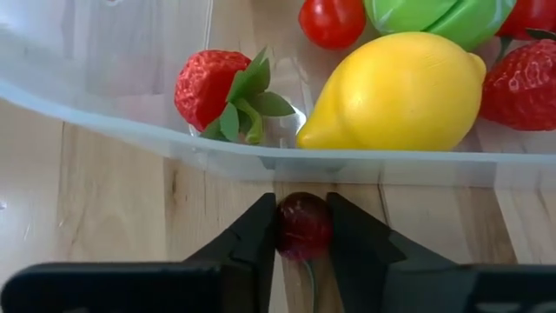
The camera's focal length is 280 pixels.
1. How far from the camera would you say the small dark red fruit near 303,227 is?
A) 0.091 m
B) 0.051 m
A
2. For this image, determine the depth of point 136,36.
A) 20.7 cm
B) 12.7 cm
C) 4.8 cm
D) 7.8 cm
B
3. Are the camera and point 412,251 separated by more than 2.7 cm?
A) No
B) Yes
B
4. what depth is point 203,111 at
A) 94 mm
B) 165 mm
A
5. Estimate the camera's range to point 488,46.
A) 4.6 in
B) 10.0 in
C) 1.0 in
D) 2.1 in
A
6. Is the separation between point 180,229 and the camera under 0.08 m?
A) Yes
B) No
B
